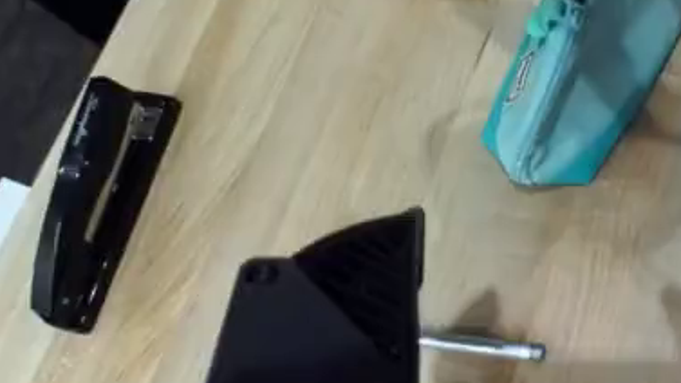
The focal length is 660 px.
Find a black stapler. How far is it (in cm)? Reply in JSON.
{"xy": [127, 120], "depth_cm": 47.1}
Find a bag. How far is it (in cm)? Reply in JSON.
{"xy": [607, 17], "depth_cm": 35.1}
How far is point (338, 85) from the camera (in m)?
0.481
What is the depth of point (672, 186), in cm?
39.6
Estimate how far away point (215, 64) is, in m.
0.517
